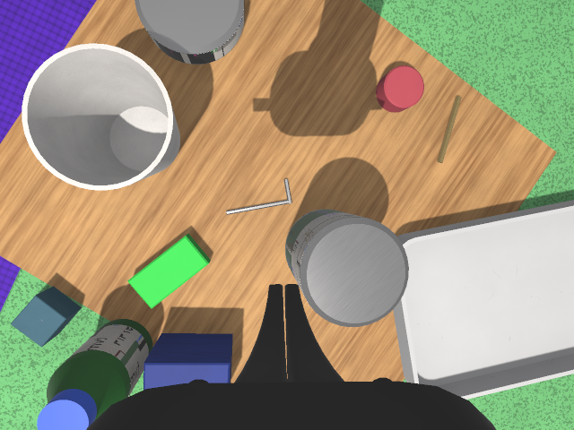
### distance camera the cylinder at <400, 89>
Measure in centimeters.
34 centimeters.

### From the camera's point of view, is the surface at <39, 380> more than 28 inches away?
No.

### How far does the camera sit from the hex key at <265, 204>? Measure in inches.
14 inches.

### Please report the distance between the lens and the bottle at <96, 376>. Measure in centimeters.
26 centimeters.

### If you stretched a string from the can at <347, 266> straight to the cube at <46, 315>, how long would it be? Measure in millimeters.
245 millimeters.

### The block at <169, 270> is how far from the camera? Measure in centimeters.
33 centimeters.

